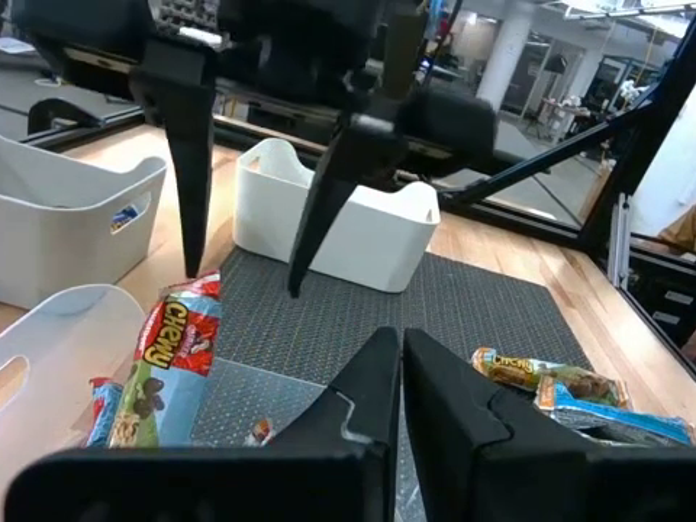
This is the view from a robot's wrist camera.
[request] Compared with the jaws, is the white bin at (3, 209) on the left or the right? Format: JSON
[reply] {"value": "left"}
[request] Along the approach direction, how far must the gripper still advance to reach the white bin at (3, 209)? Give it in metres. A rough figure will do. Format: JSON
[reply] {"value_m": 0.18}
